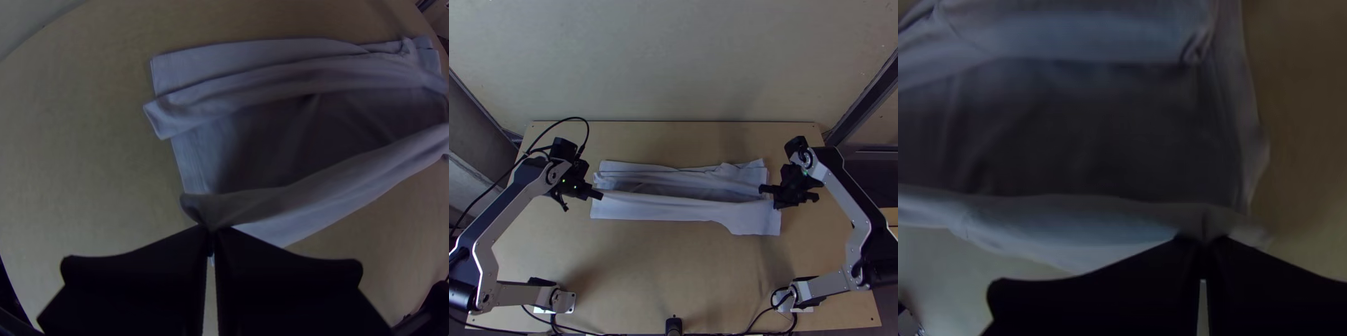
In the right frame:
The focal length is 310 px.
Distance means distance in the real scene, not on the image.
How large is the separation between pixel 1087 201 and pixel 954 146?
0.16 meters

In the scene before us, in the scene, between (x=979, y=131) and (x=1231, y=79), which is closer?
(x=1231, y=79)

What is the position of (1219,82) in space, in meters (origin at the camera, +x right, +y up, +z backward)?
(0.050, 0.046, -0.154)

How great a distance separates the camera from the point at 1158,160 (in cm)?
17.9

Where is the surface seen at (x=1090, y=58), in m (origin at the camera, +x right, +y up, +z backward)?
(-0.021, 0.063, -0.173)

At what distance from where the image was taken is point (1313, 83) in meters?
0.15

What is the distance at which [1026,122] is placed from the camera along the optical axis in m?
0.20

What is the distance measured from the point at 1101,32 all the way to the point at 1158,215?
10.3cm

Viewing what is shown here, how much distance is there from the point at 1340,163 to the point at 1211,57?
0.10m

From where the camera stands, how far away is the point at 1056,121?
19.5 centimetres

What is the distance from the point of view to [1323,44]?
0.14 metres

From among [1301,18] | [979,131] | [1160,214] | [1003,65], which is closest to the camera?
[1160,214]

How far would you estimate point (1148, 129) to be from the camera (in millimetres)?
177

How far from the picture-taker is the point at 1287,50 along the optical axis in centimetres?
14.9

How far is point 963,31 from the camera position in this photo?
0.18m

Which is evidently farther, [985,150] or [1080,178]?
[985,150]

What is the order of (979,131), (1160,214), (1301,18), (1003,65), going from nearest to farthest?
(1160,214) → (1301,18) → (1003,65) → (979,131)

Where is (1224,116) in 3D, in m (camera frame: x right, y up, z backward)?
(0.054, 0.028, -0.159)

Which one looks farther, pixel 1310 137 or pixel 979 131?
pixel 979 131

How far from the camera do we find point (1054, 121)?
0.20 m

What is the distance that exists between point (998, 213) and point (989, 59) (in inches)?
4.54

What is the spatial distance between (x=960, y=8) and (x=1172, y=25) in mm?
156

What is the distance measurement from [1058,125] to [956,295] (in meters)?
0.31
